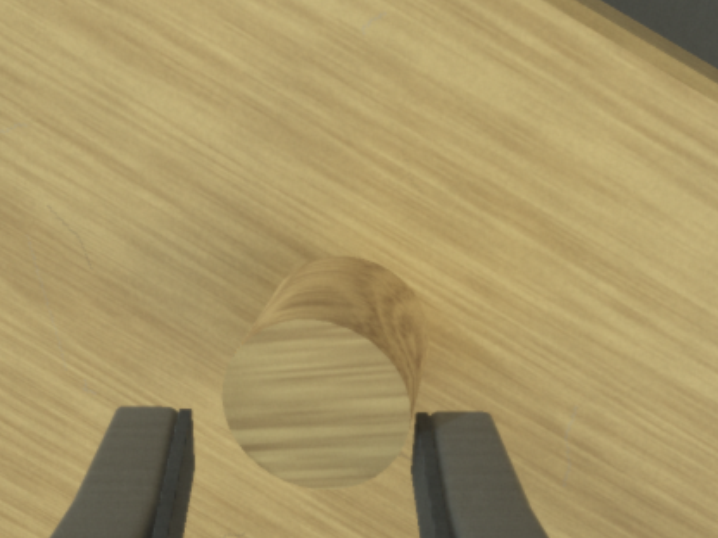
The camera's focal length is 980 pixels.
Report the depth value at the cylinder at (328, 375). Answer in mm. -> ~134 mm
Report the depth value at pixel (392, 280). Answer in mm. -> ~151 mm
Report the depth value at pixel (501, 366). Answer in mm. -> ~157 mm
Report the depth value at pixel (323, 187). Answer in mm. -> ~151 mm
